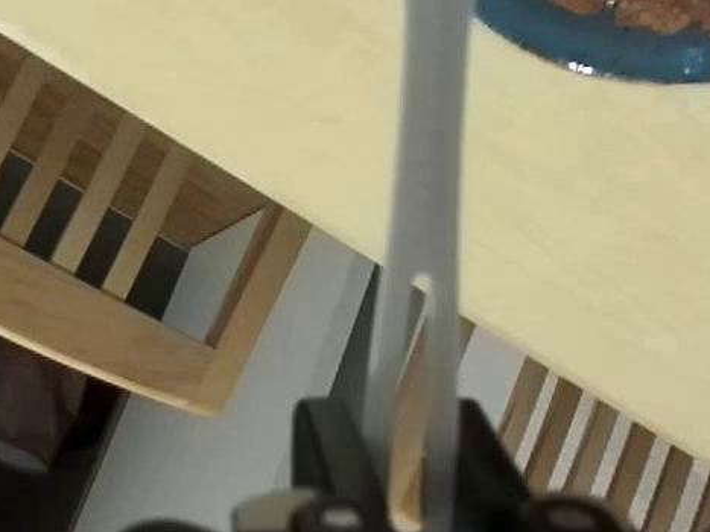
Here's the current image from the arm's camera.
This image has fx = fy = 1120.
### I'd like to know the distance between the point at (529, 260) and the spoon at pixel (427, 90). Answer in cm.
58.0 cm

### So how far away from us is the point at (481, 158) in this picture (cm)?
63.7 cm

### The point at (105, 482) or the spoon at pixel (427, 90): which one is farther away from the camera?
The point at (105, 482)

### depth of the point at (522, 429) relative to the point at (595, 295), how much more
Answer in cm.
31.0 cm

### Depth reading at the point at (532, 129) (cm)?
60.1 cm

### Report the depth difference of the point at (656, 487) with respect to the point at (529, 260). Answer in cm.
38.1 cm

